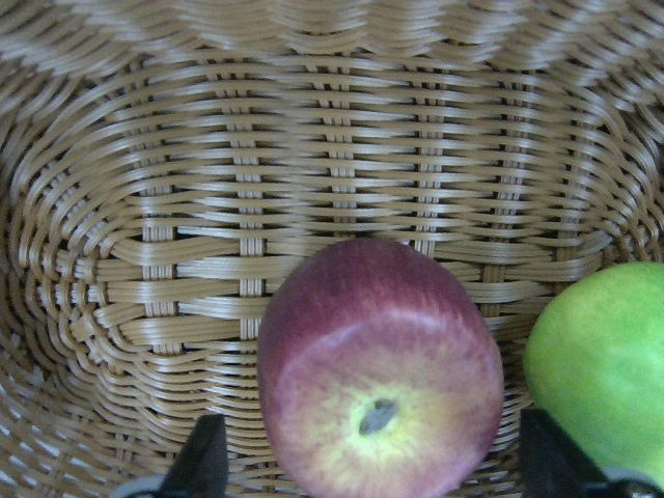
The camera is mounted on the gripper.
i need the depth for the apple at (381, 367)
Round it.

From the viewpoint of this photo, the apple at (381, 367) is 12 cm away.

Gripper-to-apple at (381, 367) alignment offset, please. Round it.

The sideways and vertical offset from the gripper's axis to the apple at (381, 367) is 0 cm to the right and 3 cm up.

